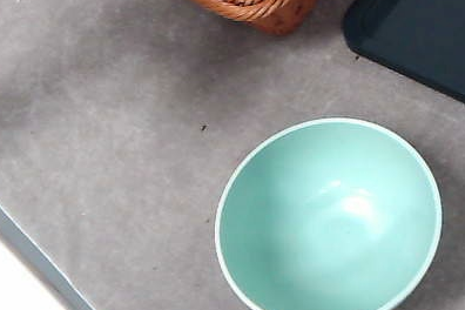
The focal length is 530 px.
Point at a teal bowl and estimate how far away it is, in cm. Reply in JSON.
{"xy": [328, 221], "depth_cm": 33.5}
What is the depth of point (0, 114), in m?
0.496
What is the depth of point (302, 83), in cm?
38.3
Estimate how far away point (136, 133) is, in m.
0.425
